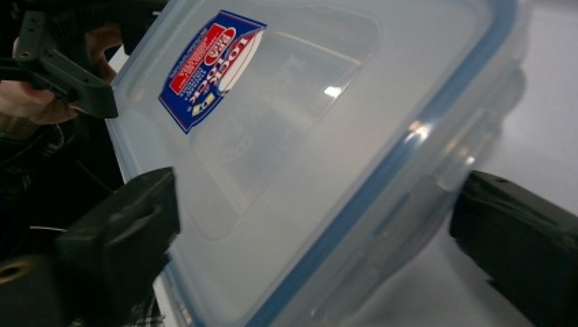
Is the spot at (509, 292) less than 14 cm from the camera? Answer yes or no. Yes.
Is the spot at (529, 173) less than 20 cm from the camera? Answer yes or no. Yes.
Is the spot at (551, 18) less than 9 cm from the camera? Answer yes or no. No.
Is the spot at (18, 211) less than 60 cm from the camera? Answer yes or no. Yes.
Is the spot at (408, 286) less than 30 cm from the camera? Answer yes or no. Yes.
